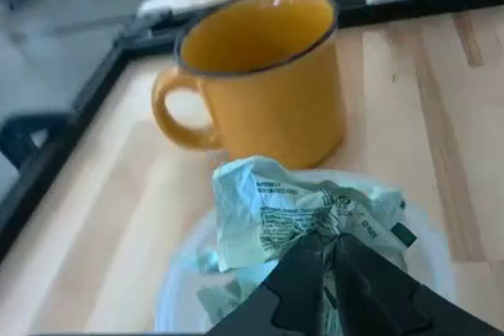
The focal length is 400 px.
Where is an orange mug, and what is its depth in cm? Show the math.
Pixel: (286, 26)
Endpoints: (153, 87), (338, 74)
Size in the image = sqrt((338 - 153)**2 + (87 - 74)**2) = 185 px
Real size ~ 12.8 cm
Depth = focal length * real size / size in the image = 400 * 12.8 / 185 = 27.7 cm
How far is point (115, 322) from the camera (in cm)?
24.6
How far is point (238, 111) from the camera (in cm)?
25.3
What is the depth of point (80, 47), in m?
2.658
